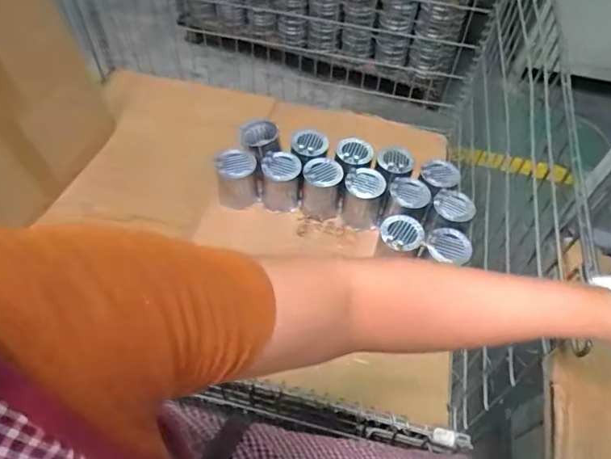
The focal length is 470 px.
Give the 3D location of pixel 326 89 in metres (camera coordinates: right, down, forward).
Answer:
(0.078, -0.519, 1.729)

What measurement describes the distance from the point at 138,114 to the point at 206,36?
0.755 metres

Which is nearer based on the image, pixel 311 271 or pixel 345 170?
pixel 311 271

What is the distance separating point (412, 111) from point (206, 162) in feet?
2.631

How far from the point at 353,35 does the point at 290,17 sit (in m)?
0.238

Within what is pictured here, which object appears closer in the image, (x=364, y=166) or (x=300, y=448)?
(x=300, y=448)

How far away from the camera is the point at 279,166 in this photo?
1.041 m

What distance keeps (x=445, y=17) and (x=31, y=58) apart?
3.960ft

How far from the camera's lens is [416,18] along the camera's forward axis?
5.098ft

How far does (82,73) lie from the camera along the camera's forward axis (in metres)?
1.219

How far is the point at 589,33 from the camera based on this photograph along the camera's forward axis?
1.742 meters

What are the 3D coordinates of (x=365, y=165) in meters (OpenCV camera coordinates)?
(0.134, -0.144, 1.043)

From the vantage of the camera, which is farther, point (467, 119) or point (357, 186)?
point (467, 119)

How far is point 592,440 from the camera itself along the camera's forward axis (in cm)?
43.7

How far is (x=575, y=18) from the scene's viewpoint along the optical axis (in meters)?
1.703

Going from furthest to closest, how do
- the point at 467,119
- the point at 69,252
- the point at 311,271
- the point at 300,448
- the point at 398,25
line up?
the point at 398,25, the point at 467,119, the point at 300,448, the point at 311,271, the point at 69,252

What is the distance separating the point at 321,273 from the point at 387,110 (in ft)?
5.021

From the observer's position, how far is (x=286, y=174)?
1.042 metres

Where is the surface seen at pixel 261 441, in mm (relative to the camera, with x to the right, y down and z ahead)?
(-50, 241, 533)

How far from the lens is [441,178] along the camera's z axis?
39.51 inches

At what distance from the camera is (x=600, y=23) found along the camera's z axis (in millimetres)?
1699

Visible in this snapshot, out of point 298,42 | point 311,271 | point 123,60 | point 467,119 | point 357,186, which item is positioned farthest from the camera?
point 123,60

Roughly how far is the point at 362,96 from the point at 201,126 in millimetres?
599
